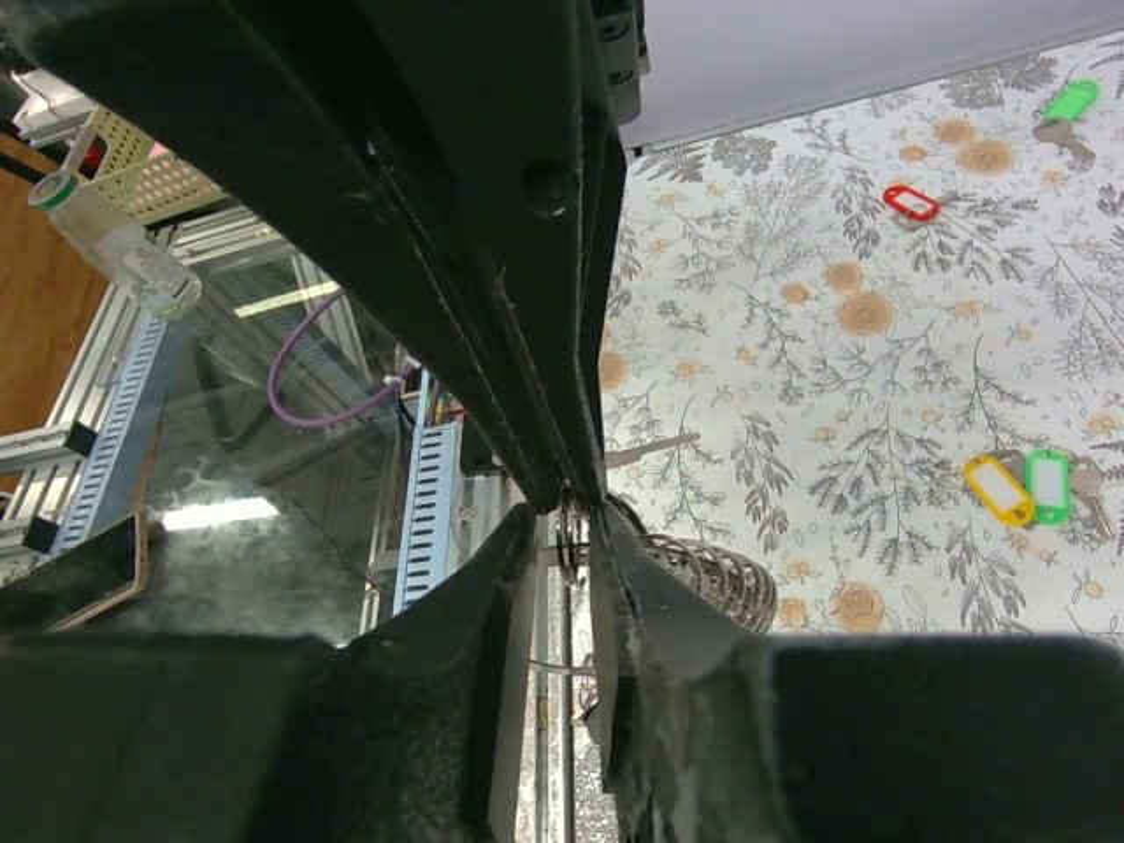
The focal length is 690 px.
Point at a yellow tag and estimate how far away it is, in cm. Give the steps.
Position in the image: (989, 478)
Opposite edges: (973, 460), (1027, 522)
Apparent size = sqrt((1027 - 973)^2 + (522 - 460)^2) = 82 px
Physical size ≈ 4.7 cm
Distance = focal length * physical size / apparent size = 690 * 4.7 / 82 = 39.5 cm
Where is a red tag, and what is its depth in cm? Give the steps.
Position in the image: (907, 201)
Opposite edges: (887, 190), (935, 216)
Apparent size = sqrt((935 - 887)^2 + (216 - 190)^2) = 55 px
Physical size ≈ 4.4 cm
Distance = focal length * physical size / apparent size = 690 * 4.4 / 55 = 55.2 cm
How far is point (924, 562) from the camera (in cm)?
41.1
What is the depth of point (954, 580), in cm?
40.1
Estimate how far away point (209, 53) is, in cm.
6.8
